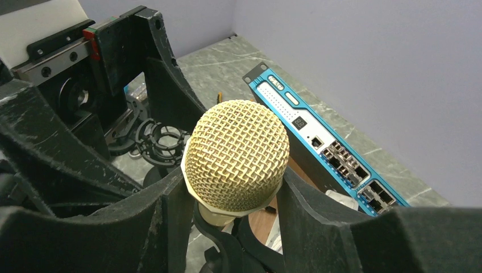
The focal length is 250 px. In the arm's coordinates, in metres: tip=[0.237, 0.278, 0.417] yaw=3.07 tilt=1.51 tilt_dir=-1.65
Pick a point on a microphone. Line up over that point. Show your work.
Microphone: at (236, 150)
Where the gripper would land: (235, 166)
Gap right in the picture ≈ -0.002 m
Gap up in the picture ≈ -0.017 m, after correcting for the viewing angle (in raw pixels, the point is above the landing spot)
Picture right, in the arm's axes = (cos(yaw), sin(yaw)) = (cos(3.07), sin(3.07)) = (-0.997, 0.072)
Picture up, in the arm's axes = (-sin(yaw), cos(yaw)) = (-0.072, -0.997)
Move = gap right × picture right + gap up × picture up = -0.002 × (-0.997, 0.072) + (-0.017) × (-0.072, -0.997) = (0.003, 0.017) m
Goal = tip + move = (0.237, 0.278) + (0.003, 0.017) = (0.240, 0.295) m
Distance to move = √(0.003² + 0.017²) = 0.017 m
Lined up already (within 0.02 m)? 0.017 < 0.02, so yes
